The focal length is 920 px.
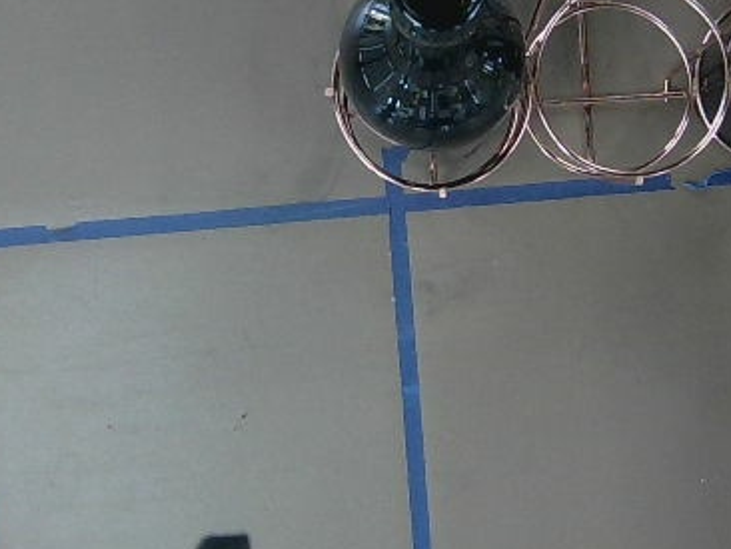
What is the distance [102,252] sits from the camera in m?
0.522

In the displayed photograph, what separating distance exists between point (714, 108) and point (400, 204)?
0.174 meters

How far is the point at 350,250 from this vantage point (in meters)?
0.512

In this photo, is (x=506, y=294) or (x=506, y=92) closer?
(x=506, y=92)

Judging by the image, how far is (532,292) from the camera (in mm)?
508

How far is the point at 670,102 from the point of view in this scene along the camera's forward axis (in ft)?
1.615

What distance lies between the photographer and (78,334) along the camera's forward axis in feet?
1.729

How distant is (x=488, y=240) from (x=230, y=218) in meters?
0.142

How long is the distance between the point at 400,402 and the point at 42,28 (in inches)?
11.06

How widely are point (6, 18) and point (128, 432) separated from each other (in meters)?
0.234

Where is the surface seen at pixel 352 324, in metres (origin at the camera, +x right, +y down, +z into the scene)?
(-0.007, 0.027, 0.517)

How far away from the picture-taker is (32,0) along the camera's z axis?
0.510 m

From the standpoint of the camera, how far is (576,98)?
494 mm

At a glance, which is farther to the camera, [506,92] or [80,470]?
[80,470]

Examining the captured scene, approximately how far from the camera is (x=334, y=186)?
1.672ft

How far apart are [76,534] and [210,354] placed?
0.123 m

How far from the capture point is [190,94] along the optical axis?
0.510 meters

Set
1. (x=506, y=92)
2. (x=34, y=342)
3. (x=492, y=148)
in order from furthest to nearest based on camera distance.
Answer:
(x=34, y=342) → (x=492, y=148) → (x=506, y=92)

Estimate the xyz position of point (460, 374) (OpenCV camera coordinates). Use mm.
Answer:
(53, 55, 515)

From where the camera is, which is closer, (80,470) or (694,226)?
(694,226)

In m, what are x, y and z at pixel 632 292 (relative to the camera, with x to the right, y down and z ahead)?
(0.148, 0.010, 0.504)

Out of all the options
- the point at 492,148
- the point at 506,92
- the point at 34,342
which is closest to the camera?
the point at 506,92

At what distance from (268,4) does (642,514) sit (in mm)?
350
